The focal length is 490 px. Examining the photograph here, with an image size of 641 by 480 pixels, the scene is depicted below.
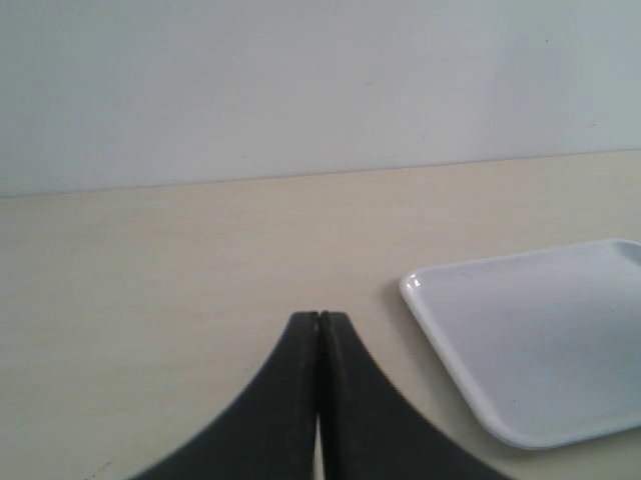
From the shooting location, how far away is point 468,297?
1.458 ft

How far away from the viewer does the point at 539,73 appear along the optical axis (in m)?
0.661

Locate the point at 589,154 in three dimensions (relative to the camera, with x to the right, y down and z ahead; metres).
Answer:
(0.395, -0.092, 0.725)

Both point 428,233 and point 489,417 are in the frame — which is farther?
point 428,233

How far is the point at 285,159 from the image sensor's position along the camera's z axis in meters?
0.678

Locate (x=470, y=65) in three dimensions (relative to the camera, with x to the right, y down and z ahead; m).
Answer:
(0.197, -0.198, 0.644)

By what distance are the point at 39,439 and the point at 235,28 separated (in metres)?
0.459

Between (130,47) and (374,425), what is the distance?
60.5 centimetres

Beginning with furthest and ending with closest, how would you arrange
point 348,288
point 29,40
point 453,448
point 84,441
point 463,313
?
point 29,40
point 348,288
point 463,313
point 84,441
point 453,448

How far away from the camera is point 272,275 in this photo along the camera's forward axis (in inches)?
19.09

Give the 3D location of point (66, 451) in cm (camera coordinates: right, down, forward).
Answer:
(-16.3, 15.2, 32.3)

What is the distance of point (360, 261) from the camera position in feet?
1.642

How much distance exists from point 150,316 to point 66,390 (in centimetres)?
8.9

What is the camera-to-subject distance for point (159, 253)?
52.6 cm

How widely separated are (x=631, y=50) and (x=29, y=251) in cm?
78.0

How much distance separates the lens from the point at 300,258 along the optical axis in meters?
0.510

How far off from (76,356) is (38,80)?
36.1 centimetres

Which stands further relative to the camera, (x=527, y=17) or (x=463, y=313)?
(x=527, y=17)

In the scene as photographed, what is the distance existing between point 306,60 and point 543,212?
0.336 metres

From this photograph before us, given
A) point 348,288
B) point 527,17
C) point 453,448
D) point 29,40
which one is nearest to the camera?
point 453,448

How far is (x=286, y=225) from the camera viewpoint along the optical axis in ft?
1.872

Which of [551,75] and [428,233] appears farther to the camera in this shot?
[551,75]

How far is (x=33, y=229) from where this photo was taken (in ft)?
1.901
